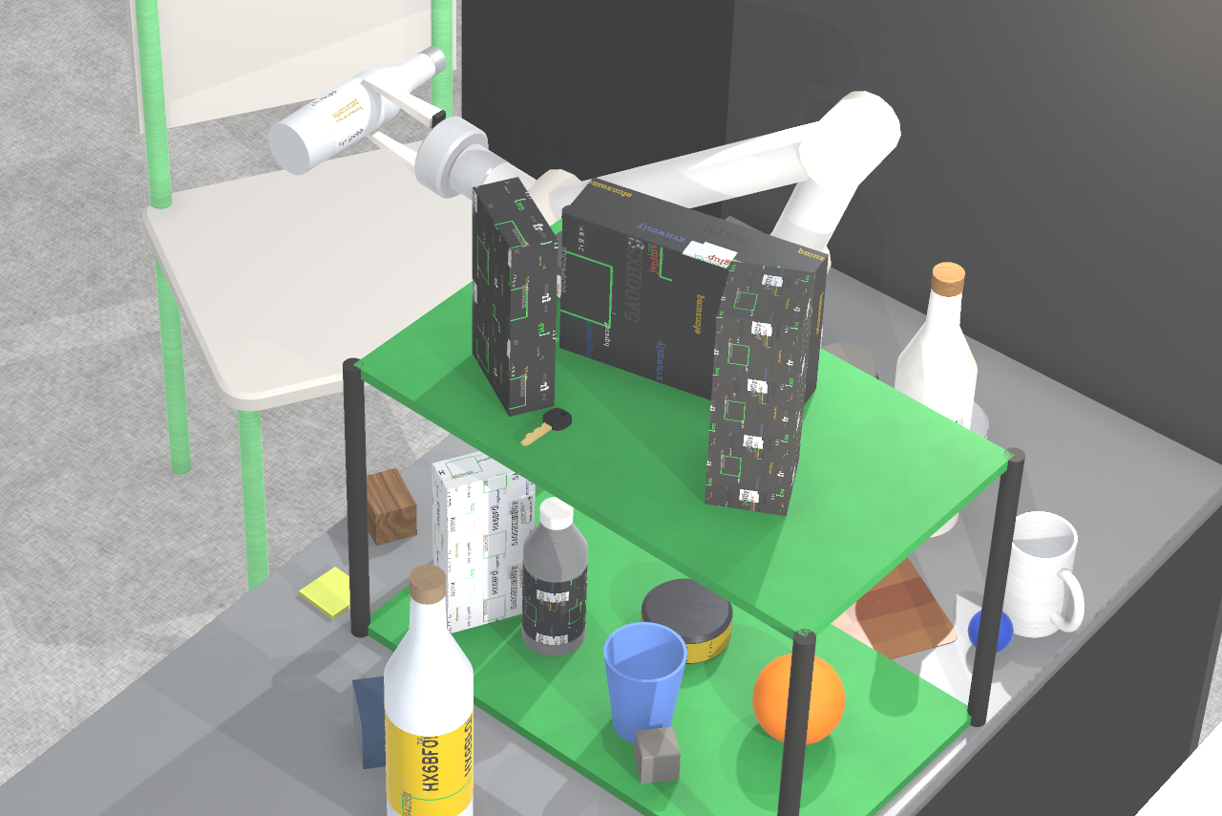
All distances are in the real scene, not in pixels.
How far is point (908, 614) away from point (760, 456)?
0.476 metres

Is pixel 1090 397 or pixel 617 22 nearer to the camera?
pixel 1090 397

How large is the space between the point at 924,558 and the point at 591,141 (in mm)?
1323

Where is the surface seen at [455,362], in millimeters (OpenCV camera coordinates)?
(-135, -40, 2951)

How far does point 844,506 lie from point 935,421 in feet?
0.453

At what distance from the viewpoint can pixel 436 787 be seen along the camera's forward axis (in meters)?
2.904

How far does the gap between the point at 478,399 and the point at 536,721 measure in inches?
13.06

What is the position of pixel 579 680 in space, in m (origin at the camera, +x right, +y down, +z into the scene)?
(-0.029, 0.251, 3.106)

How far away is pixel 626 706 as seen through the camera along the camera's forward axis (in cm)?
301.3

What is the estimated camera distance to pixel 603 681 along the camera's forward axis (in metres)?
3.106

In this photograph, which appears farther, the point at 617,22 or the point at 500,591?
the point at 617,22

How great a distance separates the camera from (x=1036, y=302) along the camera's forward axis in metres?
3.418

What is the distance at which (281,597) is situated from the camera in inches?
125.67

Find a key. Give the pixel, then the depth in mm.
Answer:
[550, 422], 2890 mm

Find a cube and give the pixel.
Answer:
(657, 755)

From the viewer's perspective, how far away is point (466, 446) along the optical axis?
3.358 meters

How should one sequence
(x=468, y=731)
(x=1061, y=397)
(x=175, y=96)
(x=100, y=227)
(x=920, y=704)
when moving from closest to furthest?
1. (x=468, y=731)
2. (x=920, y=704)
3. (x=1061, y=397)
4. (x=175, y=96)
5. (x=100, y=227)

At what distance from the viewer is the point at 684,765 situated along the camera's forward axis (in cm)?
303.1

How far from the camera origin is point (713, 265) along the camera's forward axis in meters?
2.825
